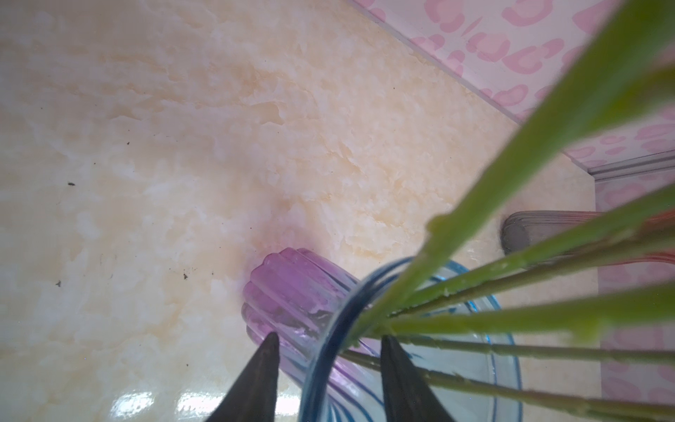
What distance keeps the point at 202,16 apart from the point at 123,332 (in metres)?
0.334

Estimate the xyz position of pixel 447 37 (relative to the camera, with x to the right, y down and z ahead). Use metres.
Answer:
(0.215, -0.293, 0.426)

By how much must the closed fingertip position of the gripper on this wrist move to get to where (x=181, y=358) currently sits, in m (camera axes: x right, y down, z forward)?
(-0.146, 0.087, 0.141)

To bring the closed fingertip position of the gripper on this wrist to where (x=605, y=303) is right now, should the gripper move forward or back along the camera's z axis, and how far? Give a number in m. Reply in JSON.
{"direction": "back", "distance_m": 0.028}

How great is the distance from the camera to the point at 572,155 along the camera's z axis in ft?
2.047

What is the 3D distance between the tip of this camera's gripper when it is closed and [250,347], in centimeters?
20.8

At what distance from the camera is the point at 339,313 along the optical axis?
7.9 cm

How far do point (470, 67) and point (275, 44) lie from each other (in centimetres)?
38.9

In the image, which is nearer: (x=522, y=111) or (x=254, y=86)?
(x=254, y=86)

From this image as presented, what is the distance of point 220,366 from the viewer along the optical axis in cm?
24.8

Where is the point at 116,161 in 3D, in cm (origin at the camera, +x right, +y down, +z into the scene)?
(-21.0, -4.5, 23.4)

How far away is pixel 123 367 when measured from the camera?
21.7 centimetres

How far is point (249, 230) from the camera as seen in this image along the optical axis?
0.903 feet

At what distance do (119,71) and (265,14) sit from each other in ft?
0.618

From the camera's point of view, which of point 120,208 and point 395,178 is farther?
point 395,178

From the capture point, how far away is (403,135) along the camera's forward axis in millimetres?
387

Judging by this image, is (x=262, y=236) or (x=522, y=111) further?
(x=522, y=111)

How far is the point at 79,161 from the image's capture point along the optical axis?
22.3cm

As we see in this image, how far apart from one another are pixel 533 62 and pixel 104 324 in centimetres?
71.4

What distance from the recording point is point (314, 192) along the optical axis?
313mm

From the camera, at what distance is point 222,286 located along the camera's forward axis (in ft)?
0.844

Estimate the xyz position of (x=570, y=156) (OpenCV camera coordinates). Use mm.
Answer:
(639, -134, 622)

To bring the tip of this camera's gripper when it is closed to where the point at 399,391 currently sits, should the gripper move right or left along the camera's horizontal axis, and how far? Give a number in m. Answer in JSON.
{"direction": "right", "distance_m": 0.022}

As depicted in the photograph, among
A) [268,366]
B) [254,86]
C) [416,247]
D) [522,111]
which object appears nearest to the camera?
[268,366]

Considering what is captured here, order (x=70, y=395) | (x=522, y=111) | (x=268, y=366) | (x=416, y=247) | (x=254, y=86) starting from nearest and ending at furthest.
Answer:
(x=268, y=366), (x=70, y=395), (x=254, y=86), (x=416, y=247), (x=522, y=111)

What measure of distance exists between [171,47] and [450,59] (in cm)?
47.3

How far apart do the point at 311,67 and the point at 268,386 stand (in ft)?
1.164
